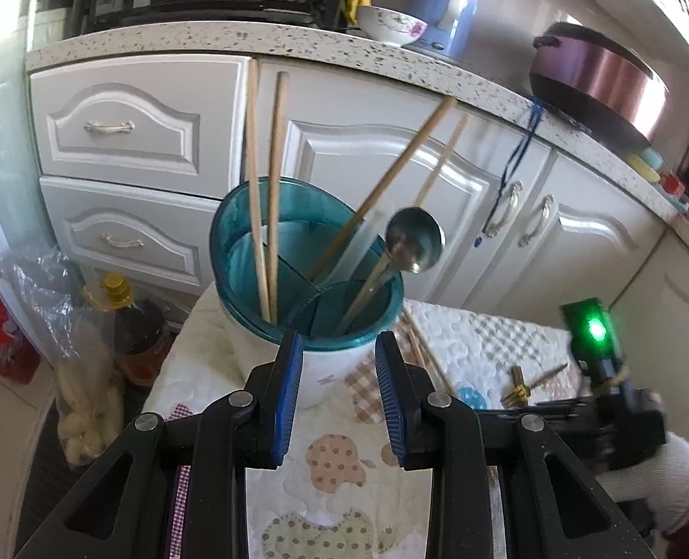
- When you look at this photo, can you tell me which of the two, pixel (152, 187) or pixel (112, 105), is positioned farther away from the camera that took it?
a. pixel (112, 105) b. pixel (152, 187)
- b.
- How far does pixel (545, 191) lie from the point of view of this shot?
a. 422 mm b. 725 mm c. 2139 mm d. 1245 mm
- a.
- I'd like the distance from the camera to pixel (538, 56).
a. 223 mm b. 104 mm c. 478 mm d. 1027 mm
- c.
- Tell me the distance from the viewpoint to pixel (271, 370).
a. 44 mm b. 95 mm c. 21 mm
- b.
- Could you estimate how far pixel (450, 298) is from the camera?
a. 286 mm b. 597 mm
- b.
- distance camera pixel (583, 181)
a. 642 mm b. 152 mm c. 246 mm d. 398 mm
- d.
